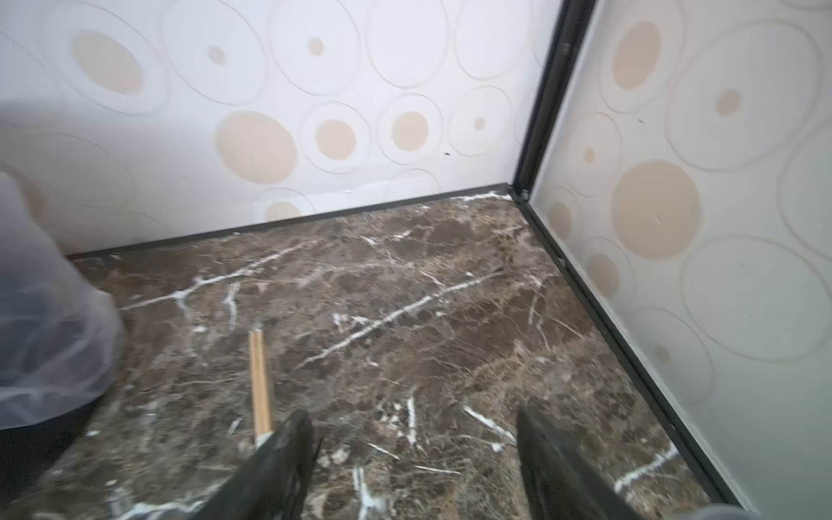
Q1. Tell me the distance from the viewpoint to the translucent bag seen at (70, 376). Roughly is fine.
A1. 10 inches

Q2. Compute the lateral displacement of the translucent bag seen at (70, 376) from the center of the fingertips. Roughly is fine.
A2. 12 inches to the left

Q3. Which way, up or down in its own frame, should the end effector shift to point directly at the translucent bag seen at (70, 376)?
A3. down

